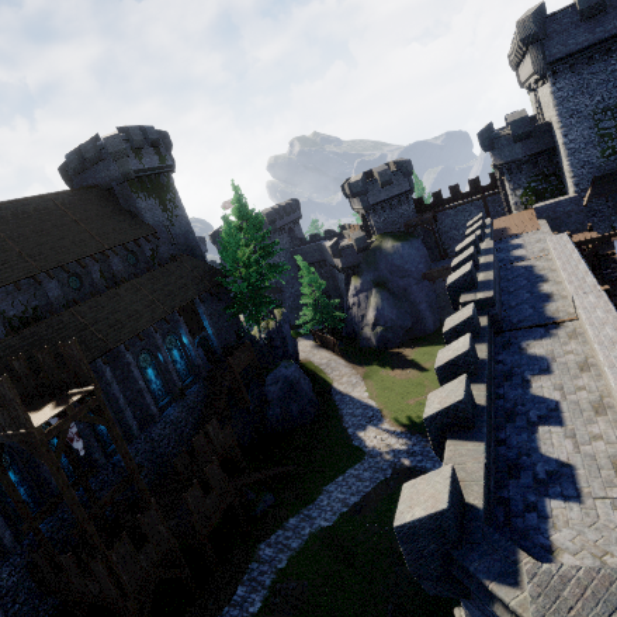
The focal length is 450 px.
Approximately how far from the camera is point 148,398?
28739 millimetres

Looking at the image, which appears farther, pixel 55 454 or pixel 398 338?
pixel 398 338

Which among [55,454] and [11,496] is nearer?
[55,454]

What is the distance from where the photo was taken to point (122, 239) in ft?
111

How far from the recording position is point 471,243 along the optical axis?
26.5 metres

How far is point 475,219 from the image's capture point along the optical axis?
35.5 m

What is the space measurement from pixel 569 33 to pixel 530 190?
40.1 feet

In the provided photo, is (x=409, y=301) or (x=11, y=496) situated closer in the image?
(x=11, y=496)

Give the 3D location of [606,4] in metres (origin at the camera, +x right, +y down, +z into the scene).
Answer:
(18.31, -18.94, 30.46)

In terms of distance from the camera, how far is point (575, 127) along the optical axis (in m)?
33.9

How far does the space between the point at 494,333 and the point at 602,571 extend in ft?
45.5

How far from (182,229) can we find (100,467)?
915 inches

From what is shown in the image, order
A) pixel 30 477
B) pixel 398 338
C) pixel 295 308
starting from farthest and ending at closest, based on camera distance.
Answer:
pixel 295 308 → pixel 398 338 → pixel 30 477

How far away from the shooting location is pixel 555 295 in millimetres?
22006

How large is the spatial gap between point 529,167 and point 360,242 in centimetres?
1767

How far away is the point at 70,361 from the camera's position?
1793 cm

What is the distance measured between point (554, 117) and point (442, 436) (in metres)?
30.7

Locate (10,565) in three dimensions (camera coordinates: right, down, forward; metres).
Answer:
(-13.71, 11.83, 19.19)

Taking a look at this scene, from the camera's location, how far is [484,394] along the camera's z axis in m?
14.2

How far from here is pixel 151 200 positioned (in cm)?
3805

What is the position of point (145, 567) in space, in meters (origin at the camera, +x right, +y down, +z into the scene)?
(-6.92, 10.91, 18.28)

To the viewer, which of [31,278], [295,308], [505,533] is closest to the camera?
[505,533]

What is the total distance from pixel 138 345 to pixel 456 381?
22424 millimetres
